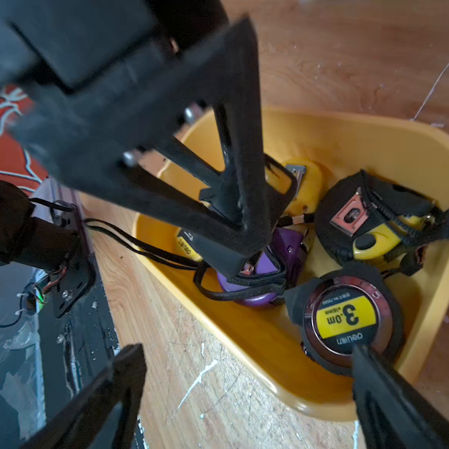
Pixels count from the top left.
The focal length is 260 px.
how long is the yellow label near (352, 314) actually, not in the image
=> Around 0.034 metres
